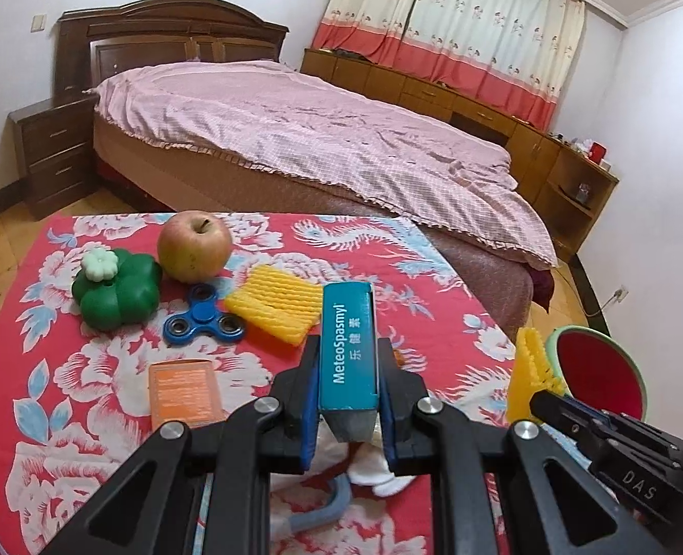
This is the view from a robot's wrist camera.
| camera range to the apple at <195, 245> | 251 mm. |
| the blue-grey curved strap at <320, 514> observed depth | 150 mm. |
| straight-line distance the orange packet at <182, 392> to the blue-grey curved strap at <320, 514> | 109 mm. |
